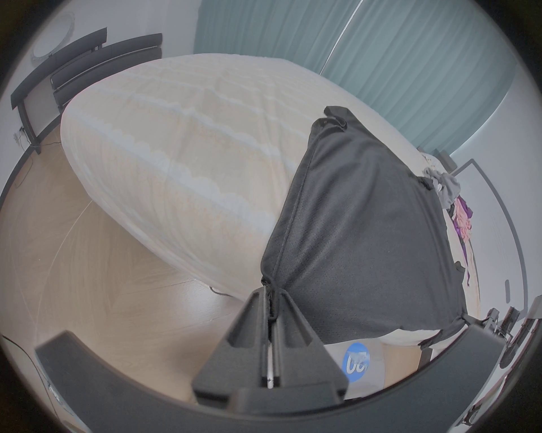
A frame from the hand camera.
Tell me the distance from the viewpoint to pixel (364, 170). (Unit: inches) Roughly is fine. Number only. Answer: 7
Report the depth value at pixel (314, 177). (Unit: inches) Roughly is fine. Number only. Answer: 6
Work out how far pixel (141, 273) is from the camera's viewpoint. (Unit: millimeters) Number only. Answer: 361
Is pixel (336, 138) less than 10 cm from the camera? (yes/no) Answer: No
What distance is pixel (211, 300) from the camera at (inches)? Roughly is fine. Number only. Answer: 16
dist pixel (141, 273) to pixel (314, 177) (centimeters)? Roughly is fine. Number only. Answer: 57
